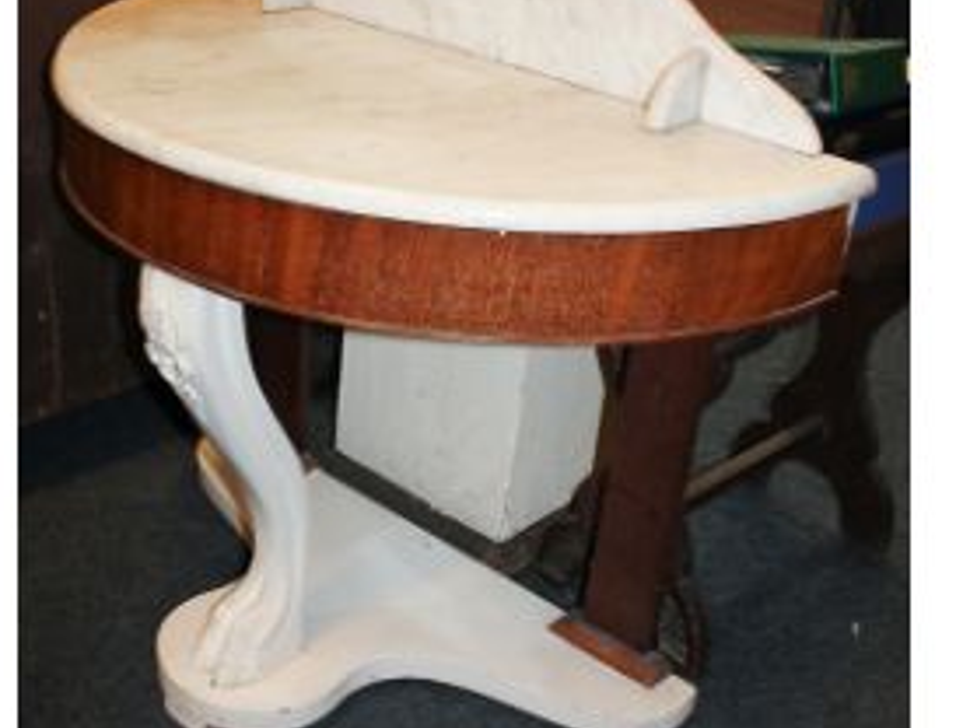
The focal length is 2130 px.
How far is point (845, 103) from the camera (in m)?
2.603
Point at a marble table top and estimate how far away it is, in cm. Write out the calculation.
Pixel: (411, 127)
Opposite edges: (61, 57), (859, 197)
Size in pixels = √((859 - 61)² + (197 - 57)²) = 810 px
Actual size ≈ 78.6 cm
Distance from the camera = focal length × actual size / size in pixels = 2130 × 78.6 / 810 = 206.7 cm
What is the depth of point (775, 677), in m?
2.689
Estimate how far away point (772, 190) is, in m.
1.998
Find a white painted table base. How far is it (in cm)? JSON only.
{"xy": [344, 575], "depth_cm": 271.5}
